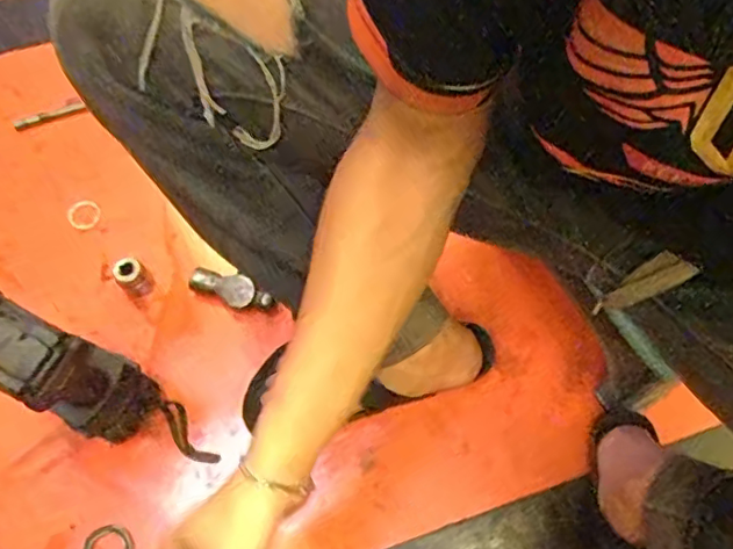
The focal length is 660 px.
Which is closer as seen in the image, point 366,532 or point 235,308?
point 366,532

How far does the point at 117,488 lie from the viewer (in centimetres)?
71.8

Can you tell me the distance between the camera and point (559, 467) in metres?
0.703

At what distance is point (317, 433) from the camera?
1.431 ft

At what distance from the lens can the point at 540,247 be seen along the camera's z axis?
0.546 metres

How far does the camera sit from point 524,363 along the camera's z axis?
0.739 m

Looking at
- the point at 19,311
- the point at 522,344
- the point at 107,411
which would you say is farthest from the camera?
the point at 522,344

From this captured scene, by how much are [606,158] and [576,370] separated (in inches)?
15.29

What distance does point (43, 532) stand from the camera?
2.308ft

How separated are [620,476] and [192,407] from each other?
0.470 m

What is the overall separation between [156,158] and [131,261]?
302 millimetres

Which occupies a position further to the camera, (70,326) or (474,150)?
(70,326)

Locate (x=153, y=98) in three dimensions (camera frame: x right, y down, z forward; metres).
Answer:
(-0.140, -0.117, 0.450)

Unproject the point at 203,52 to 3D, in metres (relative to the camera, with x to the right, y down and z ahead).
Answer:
(-0.102, -0.139, 0.426)

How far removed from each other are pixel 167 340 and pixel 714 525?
1.934ft

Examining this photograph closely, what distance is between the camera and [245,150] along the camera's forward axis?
1.541ft

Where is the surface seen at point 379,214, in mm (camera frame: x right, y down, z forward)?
(8, -38, 418)

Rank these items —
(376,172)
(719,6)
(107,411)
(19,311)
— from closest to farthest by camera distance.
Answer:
1. (719,6)
2. (376,172)
3. (19,311)
4. (107,411)

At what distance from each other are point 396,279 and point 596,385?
1.284 ft

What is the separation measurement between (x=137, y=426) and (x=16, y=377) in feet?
0.791

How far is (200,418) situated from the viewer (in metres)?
0.758

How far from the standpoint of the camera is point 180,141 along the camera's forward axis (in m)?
0.468

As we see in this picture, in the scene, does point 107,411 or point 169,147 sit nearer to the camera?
point 169,147
